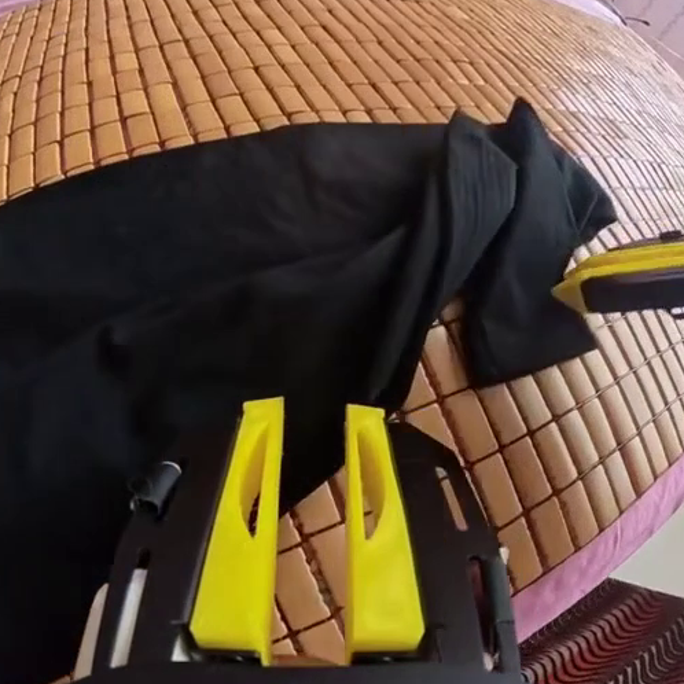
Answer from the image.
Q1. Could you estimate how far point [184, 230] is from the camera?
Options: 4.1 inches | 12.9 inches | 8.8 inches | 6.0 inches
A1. 8.8 inches

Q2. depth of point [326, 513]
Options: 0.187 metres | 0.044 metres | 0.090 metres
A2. 0.187 metres

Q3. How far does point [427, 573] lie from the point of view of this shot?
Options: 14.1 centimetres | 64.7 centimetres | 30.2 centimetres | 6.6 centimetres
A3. 6.6 centimetres

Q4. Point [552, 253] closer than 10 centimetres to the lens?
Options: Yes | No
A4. No

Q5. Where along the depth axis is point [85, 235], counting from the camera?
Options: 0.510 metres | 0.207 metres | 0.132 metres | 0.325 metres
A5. 0.207 metres

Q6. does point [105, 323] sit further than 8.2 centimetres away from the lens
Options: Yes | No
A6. Yes

